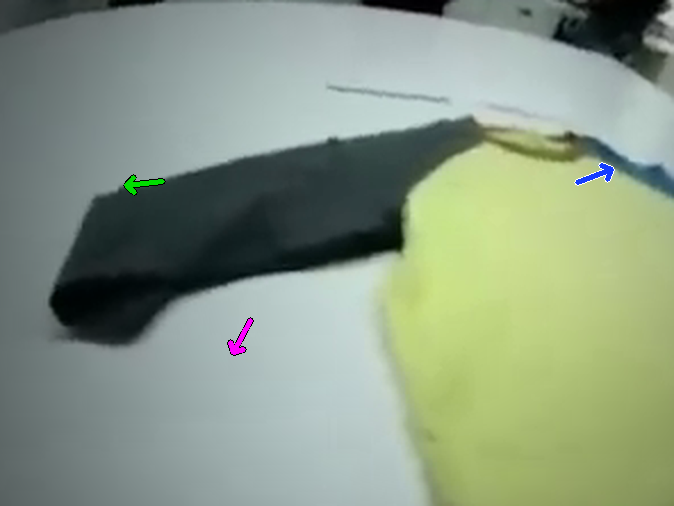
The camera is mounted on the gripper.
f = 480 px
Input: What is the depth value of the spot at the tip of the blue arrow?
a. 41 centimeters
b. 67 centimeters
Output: a
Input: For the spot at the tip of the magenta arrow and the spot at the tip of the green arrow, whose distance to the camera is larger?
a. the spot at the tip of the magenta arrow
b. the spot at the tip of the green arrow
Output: b
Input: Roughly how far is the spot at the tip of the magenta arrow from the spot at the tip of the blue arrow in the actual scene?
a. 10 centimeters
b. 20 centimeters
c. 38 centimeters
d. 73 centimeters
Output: c
